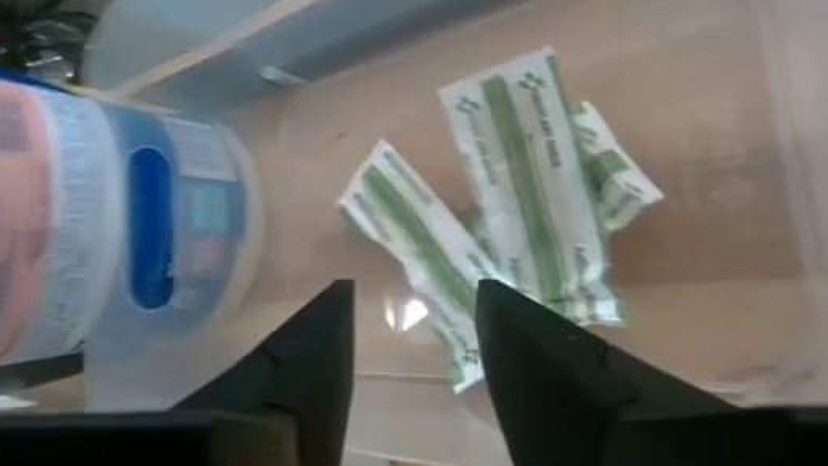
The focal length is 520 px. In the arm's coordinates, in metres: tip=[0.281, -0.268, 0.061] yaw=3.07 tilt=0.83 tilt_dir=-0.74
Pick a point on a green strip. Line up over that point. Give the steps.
Green strip: pixel (531, 196)
Spot straight below the gripper: (539, 289)
Gap right in the image ~ 0.002 m
Gap up in the image ~ 0.027 m
Image right, in the arm's axes = (cos(yaw), sin(yaw)) = (cos(3.07), sin(3.07)) = (-0.997, 0.072)
Image up, in the arm's axes = (-sin(yaw), cos(yaw)) = (-0.072, -0.997)
Move = gap right * image right + gap up * image up = 0.002 * (-0.997, 0.072) + 0.027 * (-0.072, -0.997) = (-0.004, -0.027) m
New position = tip + move = (0.281, -0.268) + (-0.004, -0.027) = (0.277, -0.295) m
Distance to move = sqrt((-0.004)**2 + (-0.027)**2) = 0.027 m
Lined up already (within 0.02 m)? 0.027 >= 0.02, so no
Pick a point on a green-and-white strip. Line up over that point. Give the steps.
Green-and-white strip: pixel (390, 202)
Spot straight below the gripper: (539, 289)
Gap right in the image ~ -0.050 m
Gap up in the image ~ 0.029 m
Image right, in the arm's axes = (cos(yaw), sin(yaw)) = (cos(3.07), sin(3.07)) = (-0.997, 0.072)
Image up, in the arm's axes = (-sin(yaw), cos(yaw)) = (-0.072, -0.997)
Move = gap right * image right + gap up * image up = -0.050 * (-0.997, 0.072) + 0.029 * (-0.072, -0.997) = (0.048, -0.033) m
New position = tip + move = (0.281, -0.268) + (0.048, -0.033) = (0.329, -0.301) m
Distance to move = sqrt(0.048**2 + (-0.033)**2) = 0.058 m
Lined up already (within 0.02 m)? 0.058 >= 0.02, so no
